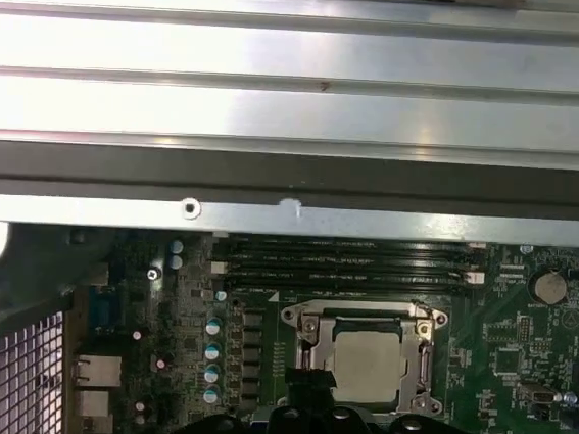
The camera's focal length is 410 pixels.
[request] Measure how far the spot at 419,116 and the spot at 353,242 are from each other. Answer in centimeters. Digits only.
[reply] 10.2
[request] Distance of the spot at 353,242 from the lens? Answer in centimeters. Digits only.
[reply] 24.7
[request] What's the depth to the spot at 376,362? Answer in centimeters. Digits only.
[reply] 24.2
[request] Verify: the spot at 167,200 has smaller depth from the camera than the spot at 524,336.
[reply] Yes
